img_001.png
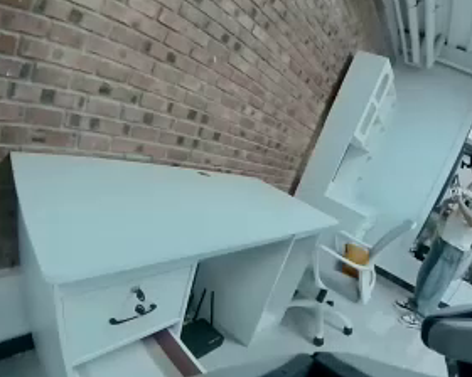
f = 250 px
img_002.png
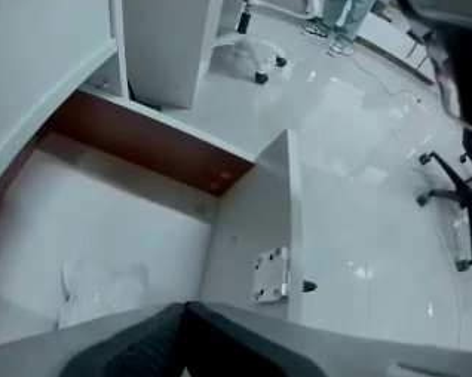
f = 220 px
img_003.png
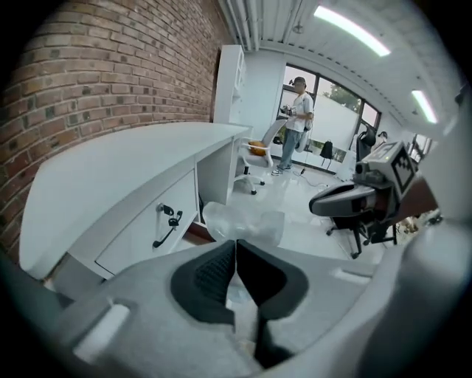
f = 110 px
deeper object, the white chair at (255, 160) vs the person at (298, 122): person
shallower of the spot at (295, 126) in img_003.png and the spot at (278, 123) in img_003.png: spot at (278, 123) in img_003.png
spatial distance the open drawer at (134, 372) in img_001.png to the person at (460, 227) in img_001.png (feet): 7.1
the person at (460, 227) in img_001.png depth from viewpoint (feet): 4.6
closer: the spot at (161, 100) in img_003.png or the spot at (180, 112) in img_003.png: spot at (161, 100) in img_003.png
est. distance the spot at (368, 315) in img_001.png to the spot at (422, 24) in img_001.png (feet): 9.3
